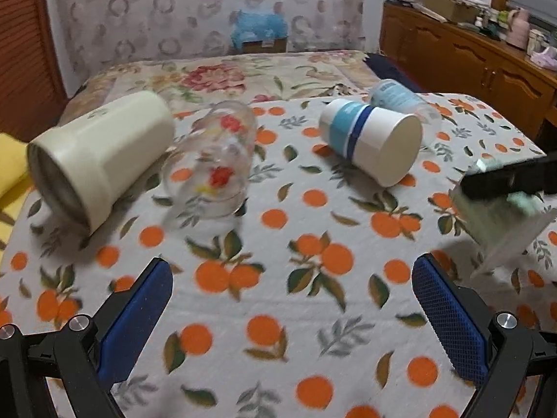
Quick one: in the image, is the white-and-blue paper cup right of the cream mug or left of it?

Right.

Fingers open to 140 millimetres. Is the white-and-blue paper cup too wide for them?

No.

